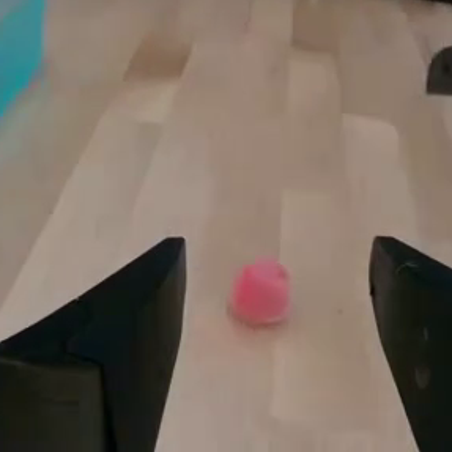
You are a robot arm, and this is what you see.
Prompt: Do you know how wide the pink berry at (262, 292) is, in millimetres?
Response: 30 mm wide.

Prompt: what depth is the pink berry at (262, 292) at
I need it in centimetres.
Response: Roughly 26.1 cm.

